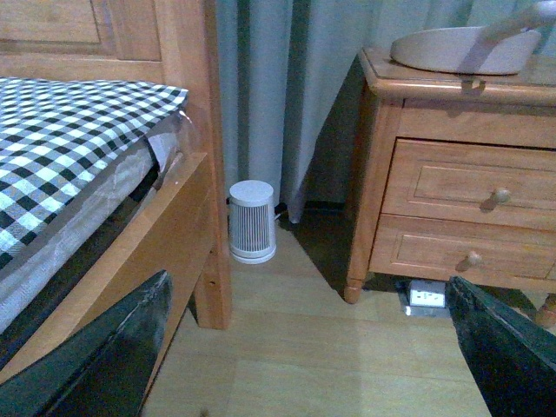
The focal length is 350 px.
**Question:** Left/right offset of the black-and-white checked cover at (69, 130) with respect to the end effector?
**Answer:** Something like 180 millimetres to the left.

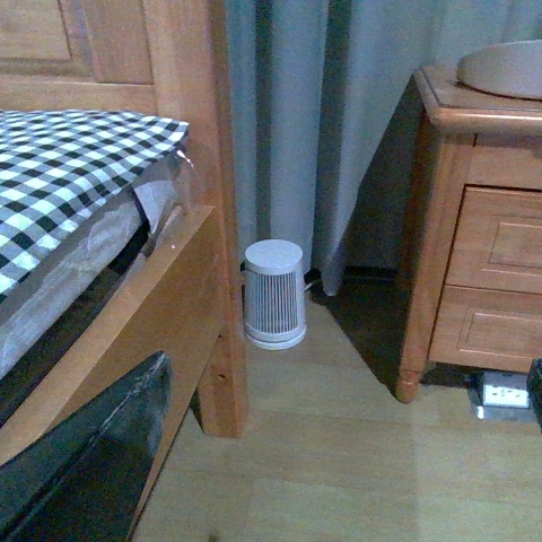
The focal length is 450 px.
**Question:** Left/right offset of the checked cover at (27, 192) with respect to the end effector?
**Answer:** Something like 175 millimetres to the left.

